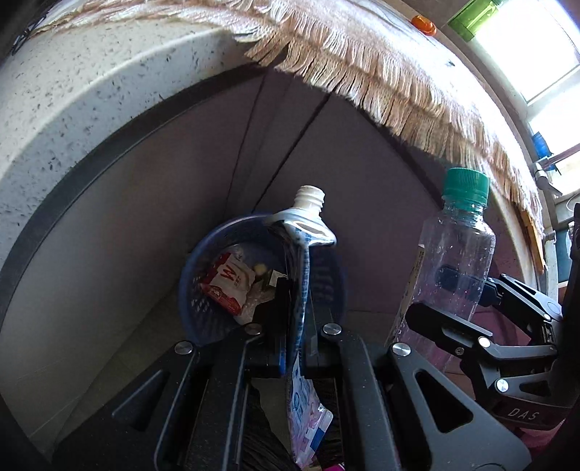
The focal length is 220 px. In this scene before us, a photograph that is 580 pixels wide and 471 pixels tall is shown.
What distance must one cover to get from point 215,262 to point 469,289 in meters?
0.415

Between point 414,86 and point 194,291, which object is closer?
point 414,86

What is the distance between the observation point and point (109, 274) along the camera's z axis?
7.20 inches

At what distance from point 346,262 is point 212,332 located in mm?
278

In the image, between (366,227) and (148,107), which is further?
(366,227)

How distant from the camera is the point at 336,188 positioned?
0.297 meters

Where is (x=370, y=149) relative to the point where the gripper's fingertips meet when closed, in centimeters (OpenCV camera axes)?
(8.6, -12.2, 8.9)

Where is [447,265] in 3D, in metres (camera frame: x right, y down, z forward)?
(0.087, 0.020, 0.101)

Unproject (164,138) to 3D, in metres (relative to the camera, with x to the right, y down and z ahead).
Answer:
(-0.087, -0.063, 0.126)

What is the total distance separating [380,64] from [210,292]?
414 mm

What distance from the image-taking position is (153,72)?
0.060 metres

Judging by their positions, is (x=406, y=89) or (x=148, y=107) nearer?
(x=148, y=107)

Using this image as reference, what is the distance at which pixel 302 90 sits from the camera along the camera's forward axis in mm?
211

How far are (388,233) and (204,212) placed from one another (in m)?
0.293

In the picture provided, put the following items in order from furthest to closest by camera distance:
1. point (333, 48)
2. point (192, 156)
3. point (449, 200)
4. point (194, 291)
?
point (194, 291) > point (192, 156) > point (449, 200) > point (333, 48)

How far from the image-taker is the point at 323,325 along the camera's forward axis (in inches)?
3.10

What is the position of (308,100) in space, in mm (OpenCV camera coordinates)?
(19, -145, 219)

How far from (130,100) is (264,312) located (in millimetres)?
107

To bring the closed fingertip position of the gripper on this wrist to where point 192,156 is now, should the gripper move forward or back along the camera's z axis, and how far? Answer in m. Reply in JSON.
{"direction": "forward", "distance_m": 0.052}

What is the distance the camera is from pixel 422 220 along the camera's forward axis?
0.234 meters

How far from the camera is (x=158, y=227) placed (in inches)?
9.18

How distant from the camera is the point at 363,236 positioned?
0.333 m

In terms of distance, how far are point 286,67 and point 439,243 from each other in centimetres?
12.5

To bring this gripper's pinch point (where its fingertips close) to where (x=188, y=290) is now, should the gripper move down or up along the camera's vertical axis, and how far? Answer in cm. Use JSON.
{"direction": "down", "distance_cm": 4.6}

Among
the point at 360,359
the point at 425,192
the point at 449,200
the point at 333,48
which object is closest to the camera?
the point at 360,359

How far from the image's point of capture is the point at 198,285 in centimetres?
35.6

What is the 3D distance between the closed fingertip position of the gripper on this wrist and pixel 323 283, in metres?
0.261
